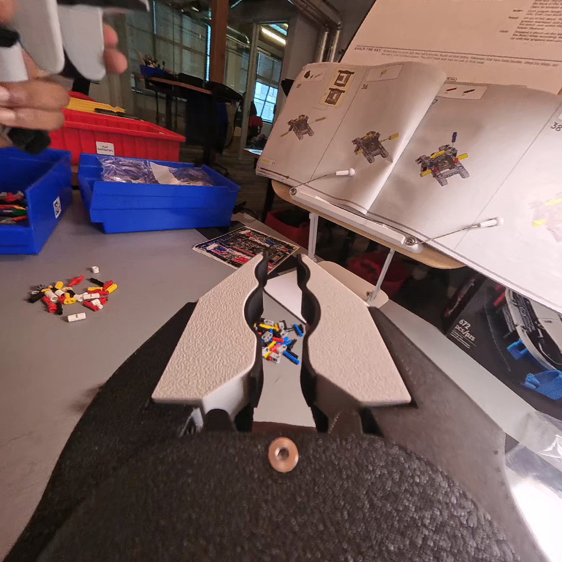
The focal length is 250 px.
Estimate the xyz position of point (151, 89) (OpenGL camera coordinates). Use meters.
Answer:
(-1.633, 2.429, -3.195)

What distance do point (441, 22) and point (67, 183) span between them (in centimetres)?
70.7

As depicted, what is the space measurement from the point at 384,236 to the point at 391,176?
0.08 m

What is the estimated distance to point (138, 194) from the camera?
0.48 m

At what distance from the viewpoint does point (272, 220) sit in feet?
7.03

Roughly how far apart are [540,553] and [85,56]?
0.36m

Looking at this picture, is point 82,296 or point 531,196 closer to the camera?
point 531,196

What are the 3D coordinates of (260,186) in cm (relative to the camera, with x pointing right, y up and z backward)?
(-32.1, 148.9, -398.1)

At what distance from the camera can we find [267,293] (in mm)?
436

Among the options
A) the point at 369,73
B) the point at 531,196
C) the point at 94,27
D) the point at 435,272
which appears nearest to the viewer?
the point at 94,27

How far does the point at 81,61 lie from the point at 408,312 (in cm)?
55.0

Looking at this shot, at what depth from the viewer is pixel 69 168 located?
0.54 m

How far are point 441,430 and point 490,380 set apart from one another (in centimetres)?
43.4

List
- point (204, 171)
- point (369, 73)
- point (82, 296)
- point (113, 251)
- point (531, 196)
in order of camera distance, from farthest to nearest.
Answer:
1. point (204, 171)
2. point (113, 251)
3. point (369, 73)
4. point (82, 296)
5. point (531, 196)

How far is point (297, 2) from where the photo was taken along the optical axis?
3601 millimetres

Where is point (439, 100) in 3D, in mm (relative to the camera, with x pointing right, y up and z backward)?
(200, 228, -312)

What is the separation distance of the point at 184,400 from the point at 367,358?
51 millimetres

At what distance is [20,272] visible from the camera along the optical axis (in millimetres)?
358

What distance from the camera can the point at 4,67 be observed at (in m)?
0.19

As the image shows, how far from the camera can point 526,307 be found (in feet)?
1.11

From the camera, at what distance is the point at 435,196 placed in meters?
0.30

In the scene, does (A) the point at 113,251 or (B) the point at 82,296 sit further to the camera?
(A) the point at 113,251

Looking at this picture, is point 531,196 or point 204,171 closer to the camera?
point 531,196
